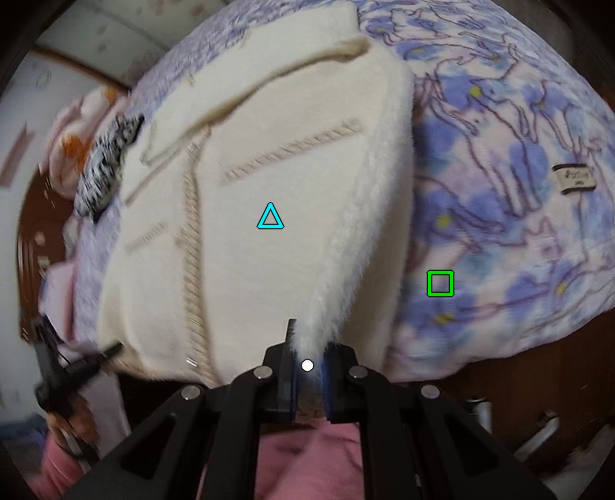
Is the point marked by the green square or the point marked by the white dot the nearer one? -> The point marked by the white dot is nearer.
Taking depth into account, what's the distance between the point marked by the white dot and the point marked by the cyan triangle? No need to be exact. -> approx 5 inches
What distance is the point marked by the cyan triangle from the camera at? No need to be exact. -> 7 inches.
